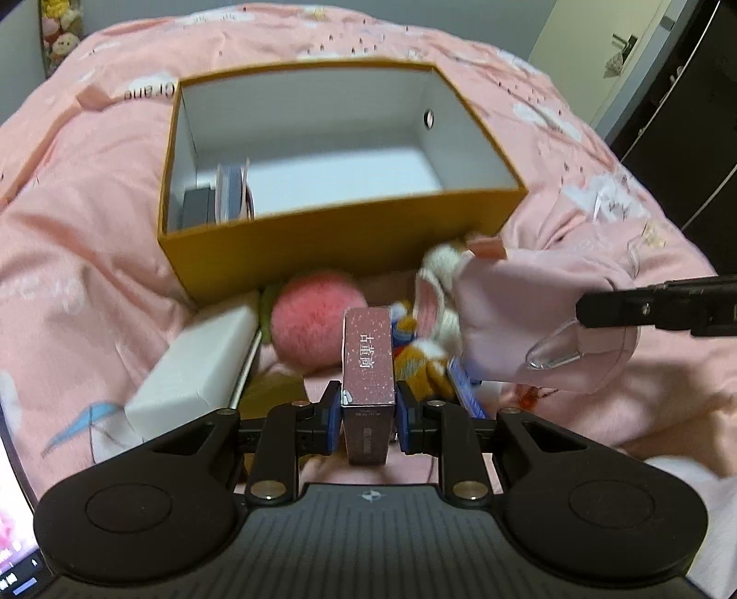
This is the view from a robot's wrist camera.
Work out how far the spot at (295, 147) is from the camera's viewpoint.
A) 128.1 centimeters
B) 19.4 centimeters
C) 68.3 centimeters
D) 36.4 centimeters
D
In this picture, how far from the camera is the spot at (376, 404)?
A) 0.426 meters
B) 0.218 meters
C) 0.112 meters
C
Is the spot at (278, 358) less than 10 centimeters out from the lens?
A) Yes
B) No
B
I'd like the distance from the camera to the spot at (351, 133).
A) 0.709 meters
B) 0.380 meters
B
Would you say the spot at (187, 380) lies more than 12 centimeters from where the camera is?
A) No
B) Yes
B
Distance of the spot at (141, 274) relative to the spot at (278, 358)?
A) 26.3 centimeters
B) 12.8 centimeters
B
